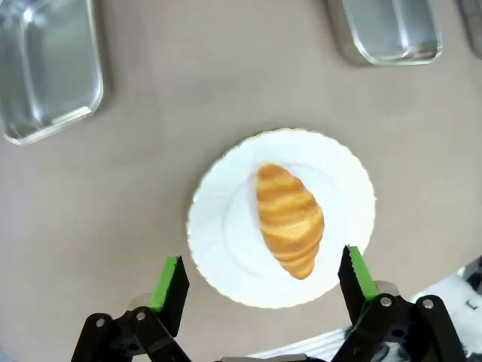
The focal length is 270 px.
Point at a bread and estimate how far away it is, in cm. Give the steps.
Location: (291, 222)
Edges: (260, 225), (322, 215)
Span in pixels = √((322 − 260)² + (225 − 215)²) = 63 px
Physical span ≈ 6.6 cm
Depth = focal length × physical span ÷ span in pixels = 270 × 6.6 ÷ 63 = 28.3 cm
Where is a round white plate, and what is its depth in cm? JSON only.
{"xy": [231, 256], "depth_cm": 30.7}
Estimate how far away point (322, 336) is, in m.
0.398
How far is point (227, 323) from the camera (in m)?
0.350
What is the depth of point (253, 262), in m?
0.313
